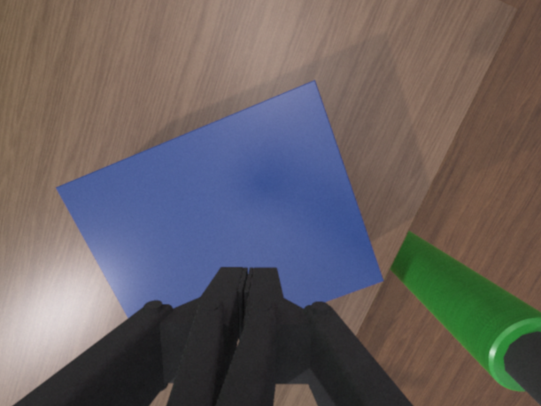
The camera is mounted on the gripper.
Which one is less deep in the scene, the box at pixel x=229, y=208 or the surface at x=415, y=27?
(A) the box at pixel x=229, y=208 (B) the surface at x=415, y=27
(A) the box at pixel x=229, y=208
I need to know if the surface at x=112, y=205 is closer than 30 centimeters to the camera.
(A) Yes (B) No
(A) Yes
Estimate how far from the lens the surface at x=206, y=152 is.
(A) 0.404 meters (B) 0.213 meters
(B) 0.213 meters
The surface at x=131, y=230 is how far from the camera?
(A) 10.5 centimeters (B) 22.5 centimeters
(B) 22.5 centimeters
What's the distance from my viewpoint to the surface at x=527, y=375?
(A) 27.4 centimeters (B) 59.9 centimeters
(A) 27.4 centimeters
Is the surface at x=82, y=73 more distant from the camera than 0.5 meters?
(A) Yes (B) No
(B) No
